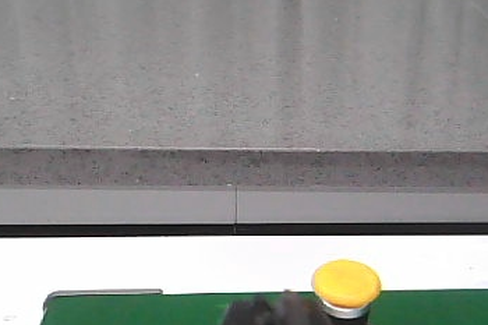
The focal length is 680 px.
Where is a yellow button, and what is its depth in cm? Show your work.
Pixel: (346, 282)
Edges: (313, 283), (379, 283)
Size in pixels = 379 − 313 = 66 px
Real size ≈ 3.6 cm
Depth = focal length × real size / size in pixels = 680 × 3.6 / 66 = 37.1 cm
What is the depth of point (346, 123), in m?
0.669
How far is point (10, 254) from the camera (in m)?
0.626
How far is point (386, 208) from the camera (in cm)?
66.5
